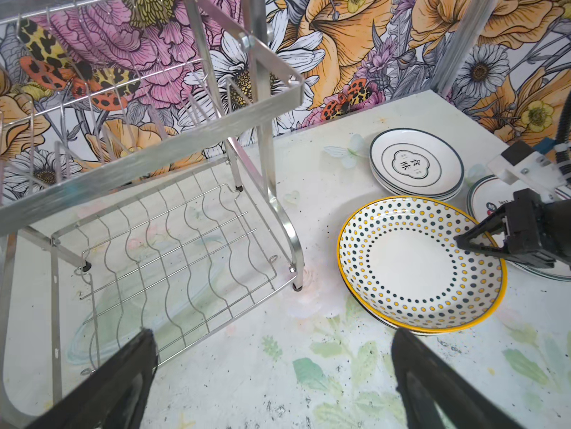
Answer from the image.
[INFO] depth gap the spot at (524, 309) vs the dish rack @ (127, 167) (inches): 11.4
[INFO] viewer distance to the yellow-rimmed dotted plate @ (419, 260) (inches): 16.2
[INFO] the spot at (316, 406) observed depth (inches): 12.7
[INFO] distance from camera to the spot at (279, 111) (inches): 4.9
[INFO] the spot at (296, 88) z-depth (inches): 4.9
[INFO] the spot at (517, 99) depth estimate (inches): 23.3
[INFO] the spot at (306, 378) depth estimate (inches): 13.3
